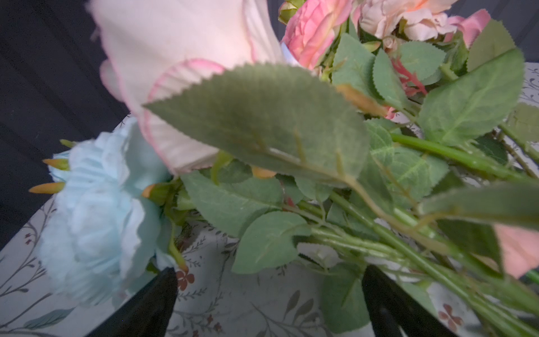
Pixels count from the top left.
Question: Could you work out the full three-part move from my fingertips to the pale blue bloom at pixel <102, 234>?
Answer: Left by 2.6 inches, then up by 1.2 inches, then back by 0.1 inches

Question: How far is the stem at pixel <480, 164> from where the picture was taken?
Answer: 3.8 inches

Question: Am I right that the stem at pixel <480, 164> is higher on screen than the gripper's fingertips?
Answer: Yes

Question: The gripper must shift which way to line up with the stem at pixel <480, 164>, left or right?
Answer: Right

